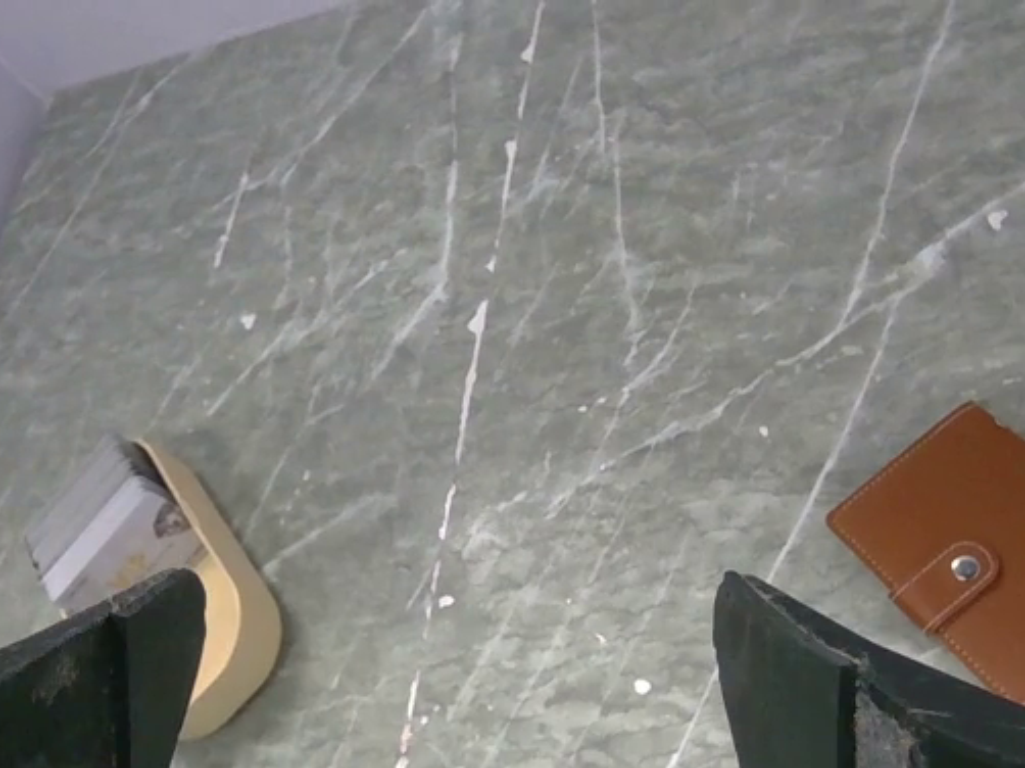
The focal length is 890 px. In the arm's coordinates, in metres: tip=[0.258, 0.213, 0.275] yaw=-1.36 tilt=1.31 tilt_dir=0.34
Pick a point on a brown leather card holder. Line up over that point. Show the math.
Brown leather card holder: at (1011, 562)
Going straight down, the gripper lands at: (752, 761)
Error right in the picture: about 0.109 m
Error up in the picture: about 0.066 m
Picture right, in the arm's axes = (cos(yaw), sin(yaw)) = (cos(-1.36), sin(-1.36)) = (0.209, -0.978)
Picture up, in the arm's axes = (-sin(yaw), cos(yaw)) = (0.978, 0.209)
Move = error right * picture right + error up * picture up = 0.109 * (0.209, -0.978) + 0.066 * (0.978, 0.209) = (0.087, -0.093) m
Goal = tip + move = (0.258, 0.213) + (0.087, -0.093) = (0.345, 0.120) m
Distance to move = sqrt(0.087^2 + (-0.093)^2) = 0.127 m
Lined up before moving (within 0.02 m)? 0.127 >= 0.02, so no
